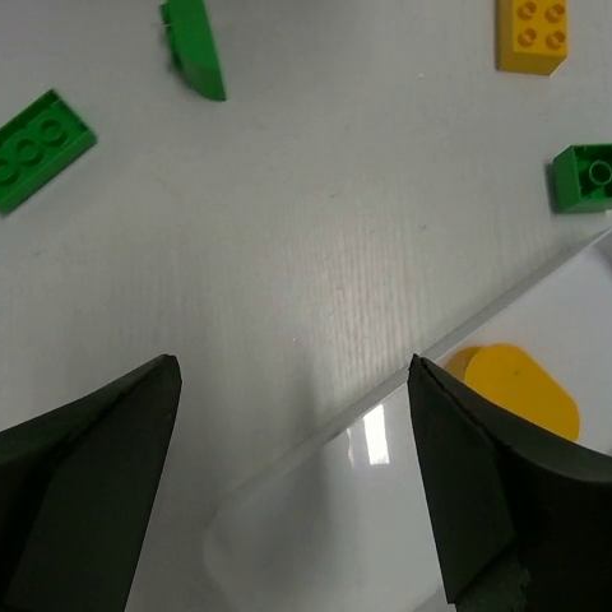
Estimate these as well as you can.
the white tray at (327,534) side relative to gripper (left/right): Right
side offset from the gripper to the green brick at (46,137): 13.5 cm left
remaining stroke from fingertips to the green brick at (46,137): 15.4 cm
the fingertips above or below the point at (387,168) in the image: Below
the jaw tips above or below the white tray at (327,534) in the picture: Above
